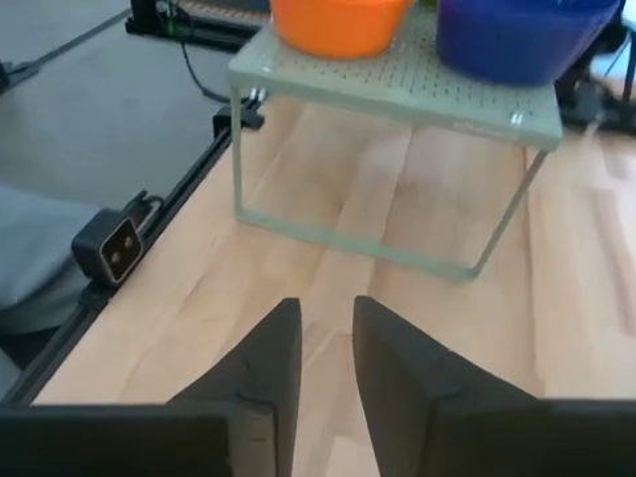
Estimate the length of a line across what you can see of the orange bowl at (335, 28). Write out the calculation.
Real size ≈ 9.4 cm
Edges: (276, 29), (396, 29)
Size in the image = 396 − 276 = 120 px
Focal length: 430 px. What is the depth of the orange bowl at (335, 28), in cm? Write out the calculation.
Distance from the camera = focal length × real size / size in the image = 430 × 9.4 / 120 = 33.7 cm
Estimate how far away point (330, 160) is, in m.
0.498
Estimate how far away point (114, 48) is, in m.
2.603
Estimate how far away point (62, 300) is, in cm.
64.0
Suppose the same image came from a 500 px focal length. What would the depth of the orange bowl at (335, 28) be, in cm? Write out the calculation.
Distance from the camera = focal length × real size / size in the image = 500 × 9.4 / 120 = 39.2 cm
